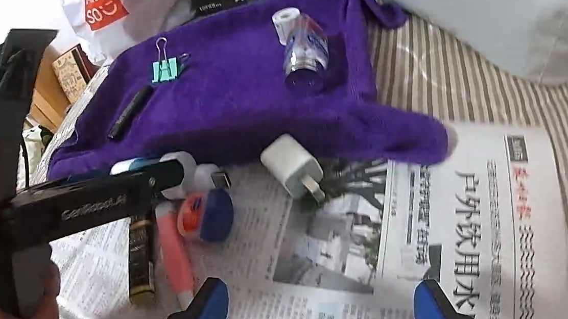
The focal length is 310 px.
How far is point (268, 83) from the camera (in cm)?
26.8
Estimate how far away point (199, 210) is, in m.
0.195
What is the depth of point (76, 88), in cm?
65.6
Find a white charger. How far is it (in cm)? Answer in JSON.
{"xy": [290, 164], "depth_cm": 18.8}
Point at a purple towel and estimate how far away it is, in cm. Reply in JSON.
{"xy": [231, 104], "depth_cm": 26.6}
